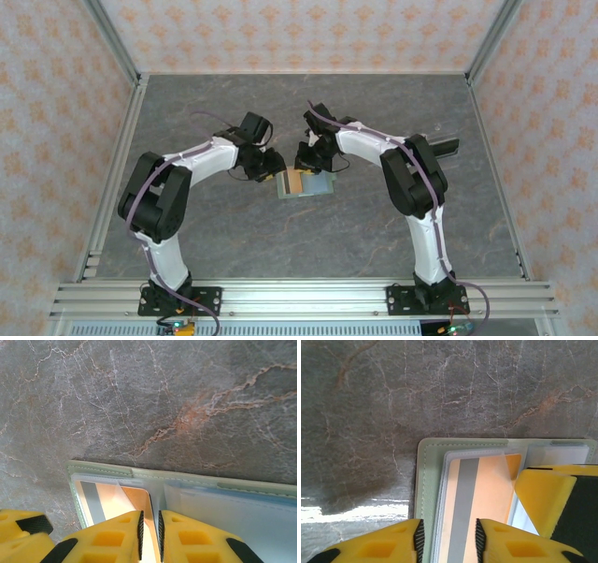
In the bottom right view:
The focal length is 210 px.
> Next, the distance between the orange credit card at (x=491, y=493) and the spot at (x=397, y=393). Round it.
About 3 inches.
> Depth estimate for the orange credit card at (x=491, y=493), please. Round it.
About 5 inches.
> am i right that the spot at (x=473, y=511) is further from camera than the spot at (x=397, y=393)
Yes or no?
Yes.
